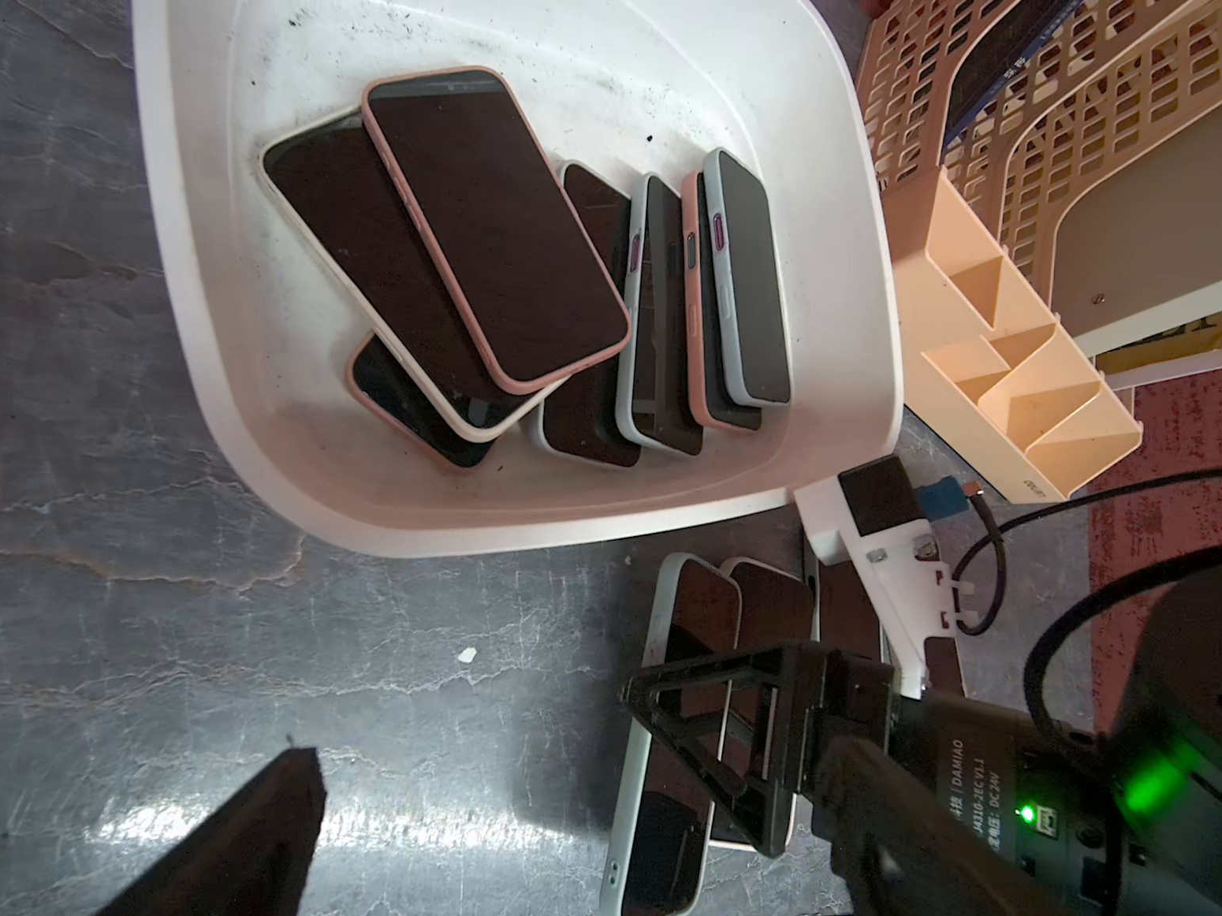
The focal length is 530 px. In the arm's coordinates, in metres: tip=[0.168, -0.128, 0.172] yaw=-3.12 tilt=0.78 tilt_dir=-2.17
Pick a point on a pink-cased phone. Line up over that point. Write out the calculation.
Pink-cased phone: pixel (521, 385)
Going straight down, the gripper lands at: (395, 640)
Offset right in the picture: about 0.038 m
Offset up in the picture: about 0.102 m
Picture right, in the arm's axes = (cos(yaw), sin(yaw)) = (cos(-3.12), sin(-3.12)) = (-1.000, -0.022)
Picture up, in the arm's axes = (-sin(yaw), cos(yaw)) = (0.022, -1.000)
Move = offset right * picture right + offset up * picture up = 0.038 * (-1.000, -0.022) + 0.102 * (0.022, -1.000) = (-0.036, -0.103) m
New position = tip + move = (0.168, -0.128) + (-0.036, -0.103) = (0.132, -0.231) m
Distance to move = sqrt((-0.036)^2 + (-0.103)^2) = 0.109 m
Already lined up (within 0.02 m)? 0.109 >= 0.02, so no
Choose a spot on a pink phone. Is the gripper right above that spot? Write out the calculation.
Pink phone: pixel (521, 267)
Going straight down, the gripper lands at: (395, 640)
Offset right in the picture: about 0.040 m
Offset up in the picture: about 0.156 m
Picture right, in the arm's axes = (cos(yaw), sin(yaw)) = (cos(-3.12), sin(-3.12)) = (-1.000, -0.022)
Picture up, in the arm's axes = (-sin(yaw), cos(yaw)) = (0.022, -1.000)
Move = offset right * picture right + offset up * picture up = 0.040 * (-1.000, -0.022) + 0.156 * (0.022, -1.000) = (-0.037, -0.157) m
New position = tip + move = (0.168, -0.128) + (-0.037, -0.157) = (0.131, -0.285) m
Distance to move = sqrt((-0.037)^2 + (-0.157)^2) = 0.161 m
Lined up (within 0.02 m)? 0.161 >= 0.02, so no
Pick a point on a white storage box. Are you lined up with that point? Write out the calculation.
White storage box: pixel (642, 83)
Going straight down, the gripper lands at: (395, 640)
Offset right in the picture: about 0.140 m
Offset up in the picture: about 0.316 m
Picture right, in the arm's axes = (cos(yaw), sin(yaw)) = (cos(-3.12), sin(-3.12)) = (-1.000, -0.022)
Picture up, in the arm's axes = (-sin(yaw), cos(yaw)) = (0.022, -1.000)
Move = offset right * picture right + offset up * picture up = 0.140 * (-1.000, -0.022) + 0.316 * (0.022, -1.000) = (-0.133, -0.319) m
New position = tip + move = (0.168, -0.128) + (-0.133, -0.319) = (0.035, -0.447) m
Distance to move = sqrt((-0.133)^2 + (-0.319)^2) = 0.346 m
Lined up (within 0.02 m)? 0.346 >= 0.02, so no
